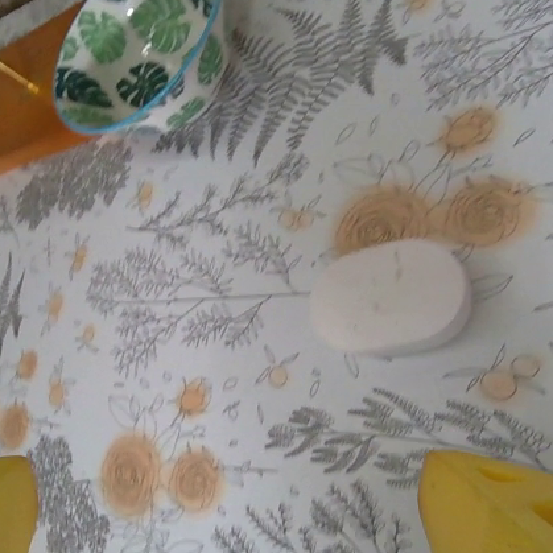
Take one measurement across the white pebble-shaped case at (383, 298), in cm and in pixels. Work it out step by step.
True span ≈ 6.0 cm
Opposite edges: (310, 308), (472, 288)
Span in pixels = √((472 − 310)² + (308 − 288)²) = 163 px
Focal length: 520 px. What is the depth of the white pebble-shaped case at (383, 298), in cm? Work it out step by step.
Distance from the camera = focal length × true span ÷ span in pixels = 520 × 6.0 ÷ 163 = 19.1 cm
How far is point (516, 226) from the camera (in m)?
0.196
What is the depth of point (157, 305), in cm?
28.8
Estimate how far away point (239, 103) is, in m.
0.297
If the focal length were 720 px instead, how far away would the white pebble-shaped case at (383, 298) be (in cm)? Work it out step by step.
Distance from the camera = focal length × true span ÷ span in pixels = 720 × 6.0 ÷ 163 = 26.5 cm
